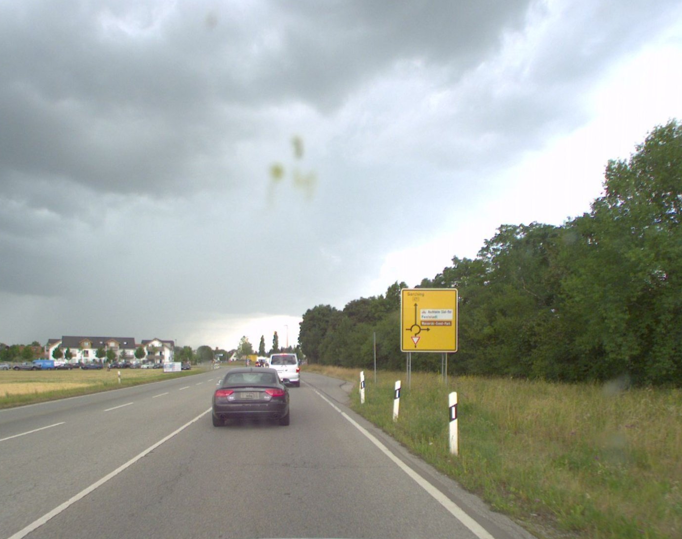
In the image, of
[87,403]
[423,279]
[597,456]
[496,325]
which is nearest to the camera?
[597,456]

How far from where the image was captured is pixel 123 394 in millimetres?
22472

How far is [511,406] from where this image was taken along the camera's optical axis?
1371 cm

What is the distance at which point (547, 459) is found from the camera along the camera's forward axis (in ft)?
23.5

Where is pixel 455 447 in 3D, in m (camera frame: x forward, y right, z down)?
(7.76, 1.87, 2.90)

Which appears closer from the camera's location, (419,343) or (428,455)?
(428,455)

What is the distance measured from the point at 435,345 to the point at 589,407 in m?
10.4

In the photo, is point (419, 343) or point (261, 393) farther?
point (419, 343)

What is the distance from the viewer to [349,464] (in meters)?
6.78

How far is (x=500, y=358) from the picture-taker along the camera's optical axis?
97.6ft

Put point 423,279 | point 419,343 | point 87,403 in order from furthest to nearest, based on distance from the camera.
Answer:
point 423,279 → point 419,343 → point 87,403

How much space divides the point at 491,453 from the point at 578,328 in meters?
18.4

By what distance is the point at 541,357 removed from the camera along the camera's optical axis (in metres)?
23.9

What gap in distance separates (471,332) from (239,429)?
971 inches

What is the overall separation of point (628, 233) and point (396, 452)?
12813mm

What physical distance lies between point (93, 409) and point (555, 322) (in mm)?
21449

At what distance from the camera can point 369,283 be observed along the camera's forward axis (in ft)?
75.9

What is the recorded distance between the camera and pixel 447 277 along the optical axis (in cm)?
5941

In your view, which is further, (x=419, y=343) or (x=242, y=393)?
(x=419, y=343)

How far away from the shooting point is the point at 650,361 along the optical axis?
18.1 m

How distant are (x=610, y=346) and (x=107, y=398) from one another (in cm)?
2026

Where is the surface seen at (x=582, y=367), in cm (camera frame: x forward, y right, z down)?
(2311, 1102, 460)

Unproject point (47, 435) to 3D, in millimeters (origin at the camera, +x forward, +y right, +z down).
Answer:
(9245, -6388, 3499)
